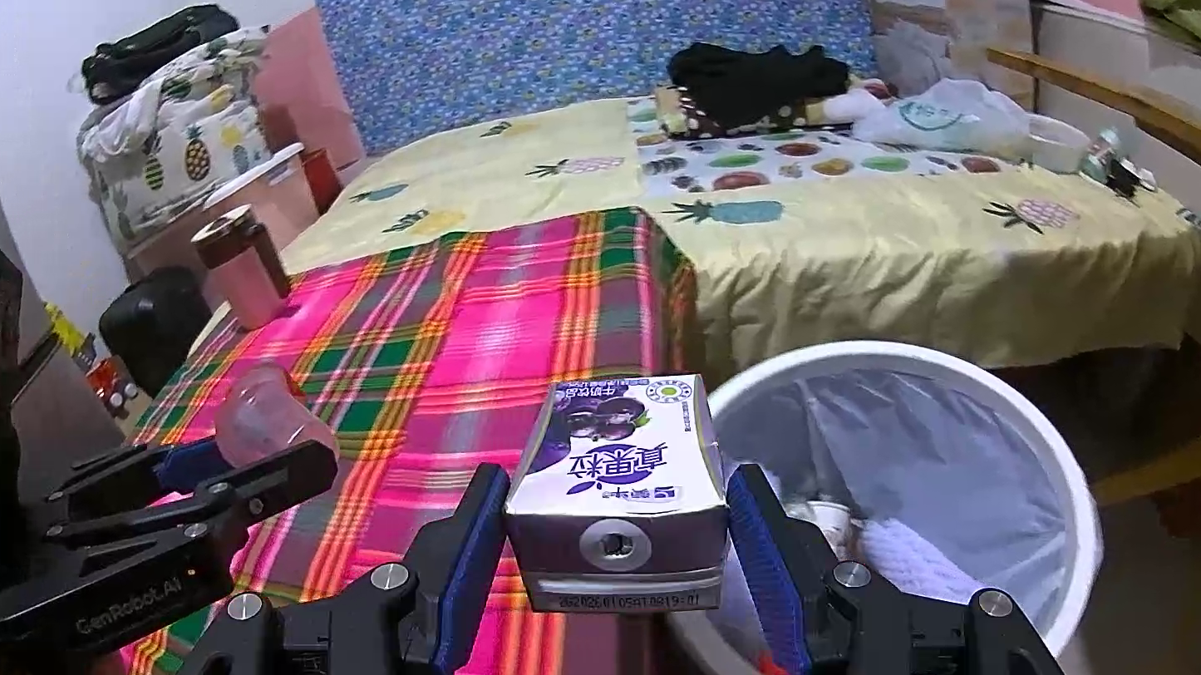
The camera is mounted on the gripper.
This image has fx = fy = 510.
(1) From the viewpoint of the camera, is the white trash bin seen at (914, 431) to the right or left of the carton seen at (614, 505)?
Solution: right
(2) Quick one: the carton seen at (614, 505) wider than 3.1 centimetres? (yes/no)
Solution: Yes
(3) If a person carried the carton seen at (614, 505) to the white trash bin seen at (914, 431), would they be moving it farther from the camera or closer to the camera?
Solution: farther
